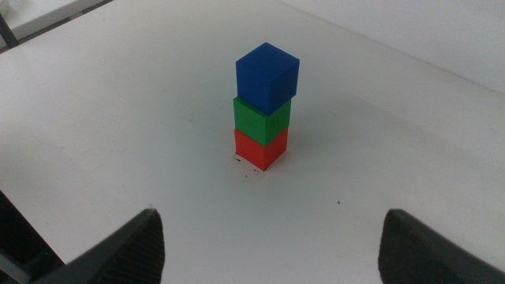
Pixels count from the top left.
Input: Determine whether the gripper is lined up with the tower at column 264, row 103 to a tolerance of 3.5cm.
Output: Yes.
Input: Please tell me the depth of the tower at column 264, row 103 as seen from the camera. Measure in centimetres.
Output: Roughly 38.4cm.
